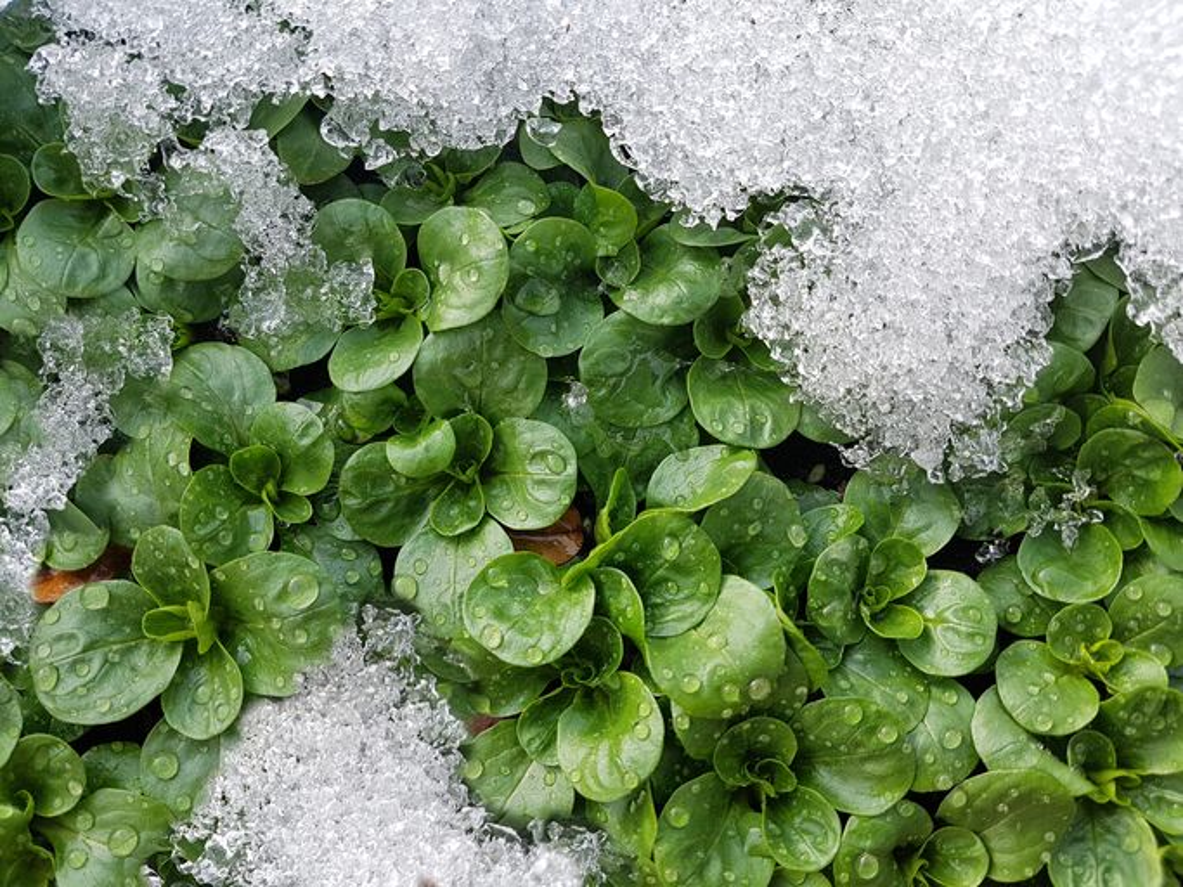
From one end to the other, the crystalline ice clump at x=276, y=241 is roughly four centimetres.
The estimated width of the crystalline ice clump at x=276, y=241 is two centimetres.
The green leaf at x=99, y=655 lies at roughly twenty-nine centimetres from the camera.
